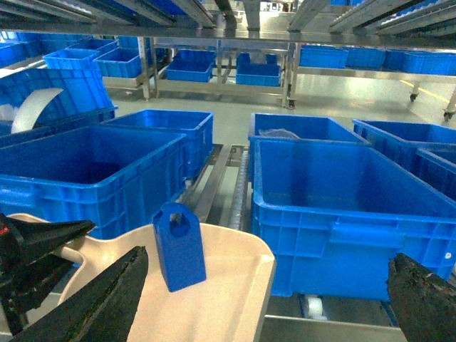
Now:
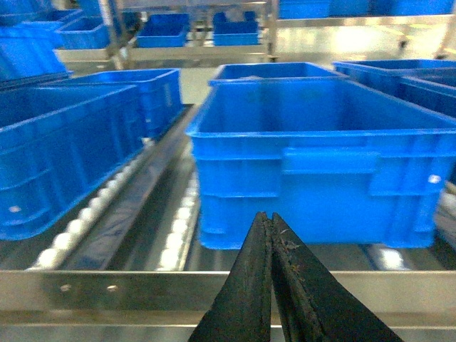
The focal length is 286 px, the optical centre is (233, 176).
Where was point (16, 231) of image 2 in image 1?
hidden
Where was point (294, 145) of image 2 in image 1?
[339, 220]
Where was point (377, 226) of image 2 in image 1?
hidden
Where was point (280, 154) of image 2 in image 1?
[328, 226]
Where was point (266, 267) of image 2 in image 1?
on the gripper
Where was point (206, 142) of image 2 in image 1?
[270, 212]
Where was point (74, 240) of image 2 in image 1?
hidden
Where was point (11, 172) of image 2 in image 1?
[104, 215]
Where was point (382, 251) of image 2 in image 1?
hidden
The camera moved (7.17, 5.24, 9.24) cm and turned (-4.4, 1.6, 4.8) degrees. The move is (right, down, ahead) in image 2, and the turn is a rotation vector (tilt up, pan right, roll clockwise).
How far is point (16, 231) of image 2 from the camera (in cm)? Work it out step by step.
Match in image 1: hidden, so can't triangulate
Estimated depth ~ 40.5 cm
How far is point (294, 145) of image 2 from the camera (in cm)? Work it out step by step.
Match in image 1: (339, 220)
Lens distortion: small
With the camera's turn undone = (339, 220) rotated by (4.4, -1.6, -4.8) degrees = (332, 189)
Shift in y = 189 - 145 = 44 px
Pixels from centre = 189 - 176 = 13 px
Depth = (focal length * move down - pixels from centre * move ahead) / shift = (286 * 5.24 - 13 * 9.24) / 44 = (1498.64 - 120.12) / 44 = 1378.52 / 44 = 31.3 cm
